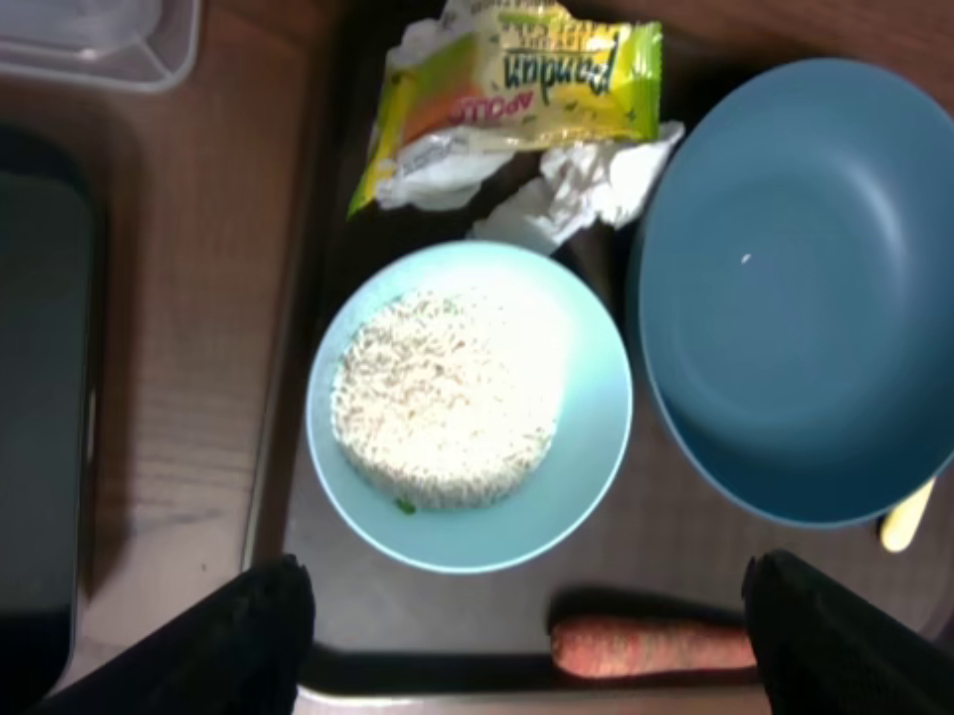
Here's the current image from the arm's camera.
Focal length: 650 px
Q: I'm teleoperating. How do I nudge the gripper in its own frame to get to the carrot at (605, 646) (inches)? Round it. Format: JSON Positive means right and down and forward.
A: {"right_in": 1, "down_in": 7, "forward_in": 5}
